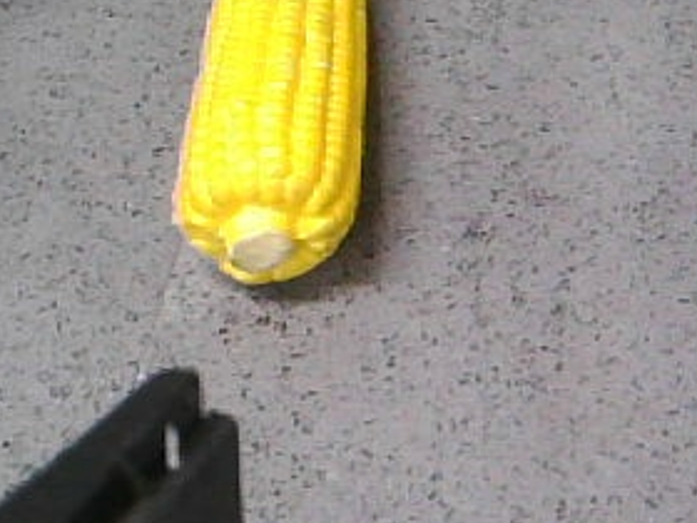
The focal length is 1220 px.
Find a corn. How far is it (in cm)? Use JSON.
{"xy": [267, 180], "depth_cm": 31.0}
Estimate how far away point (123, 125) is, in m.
0.39
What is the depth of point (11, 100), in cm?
39.5
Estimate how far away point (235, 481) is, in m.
0.12
